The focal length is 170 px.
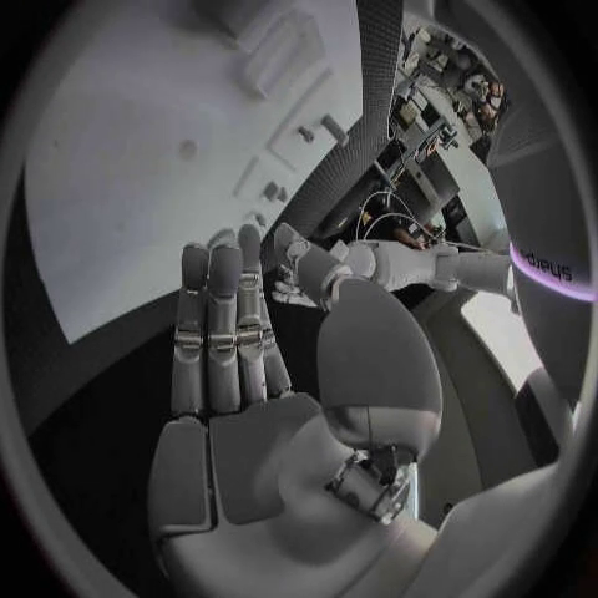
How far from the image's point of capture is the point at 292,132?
17.5cm

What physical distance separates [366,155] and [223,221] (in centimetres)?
48.9

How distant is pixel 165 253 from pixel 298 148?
21.6 cm

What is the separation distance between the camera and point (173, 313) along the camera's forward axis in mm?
303

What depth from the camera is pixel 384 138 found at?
15.81 inches

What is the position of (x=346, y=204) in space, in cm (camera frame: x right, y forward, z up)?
(46.6, 135.5, 65.8)

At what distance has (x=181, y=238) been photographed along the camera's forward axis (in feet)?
0.577

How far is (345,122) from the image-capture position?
22.8 centimetres

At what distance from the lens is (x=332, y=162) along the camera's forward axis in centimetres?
33.7

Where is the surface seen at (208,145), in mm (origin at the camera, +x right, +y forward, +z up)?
(-77, 115, 110)

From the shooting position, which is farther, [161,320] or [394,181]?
[394,181]

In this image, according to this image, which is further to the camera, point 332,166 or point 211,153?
point 332,166

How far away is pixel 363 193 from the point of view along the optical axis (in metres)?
1.262

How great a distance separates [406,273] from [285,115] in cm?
40.8

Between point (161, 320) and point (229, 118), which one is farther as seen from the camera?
point (161, 320)

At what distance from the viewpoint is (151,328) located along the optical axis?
0.843 ft

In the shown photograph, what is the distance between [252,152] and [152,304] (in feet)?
0.794

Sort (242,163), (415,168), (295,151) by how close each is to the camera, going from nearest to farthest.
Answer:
(242,163) < (295,151) < (415,168)

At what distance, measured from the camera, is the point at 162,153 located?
0.087 meters

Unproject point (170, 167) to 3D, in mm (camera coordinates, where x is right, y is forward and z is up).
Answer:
(-103, 101, 87)

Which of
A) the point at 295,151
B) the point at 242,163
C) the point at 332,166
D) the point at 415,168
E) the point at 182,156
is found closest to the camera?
the point at 182,156

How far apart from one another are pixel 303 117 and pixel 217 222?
0.526ft

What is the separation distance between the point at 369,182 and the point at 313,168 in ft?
3.776
